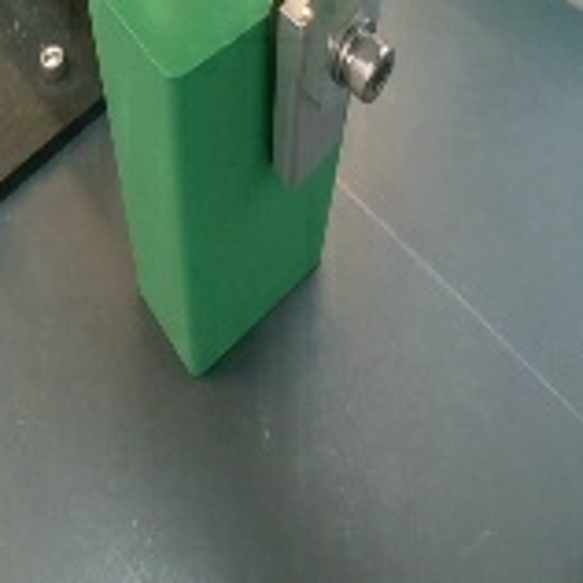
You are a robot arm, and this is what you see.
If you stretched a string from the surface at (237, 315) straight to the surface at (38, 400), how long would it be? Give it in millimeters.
roughly 67 mm

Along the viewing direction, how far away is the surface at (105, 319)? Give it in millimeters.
roughly 194 mm

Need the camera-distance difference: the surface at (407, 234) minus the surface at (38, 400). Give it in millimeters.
roughly 40 mm

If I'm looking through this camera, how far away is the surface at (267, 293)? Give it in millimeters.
roughly 197 mm

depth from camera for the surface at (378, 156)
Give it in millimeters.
roughly 233 mm

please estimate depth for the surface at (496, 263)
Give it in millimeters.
roughly 220 mm

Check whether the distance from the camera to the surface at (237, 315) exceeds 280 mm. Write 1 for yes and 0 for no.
0

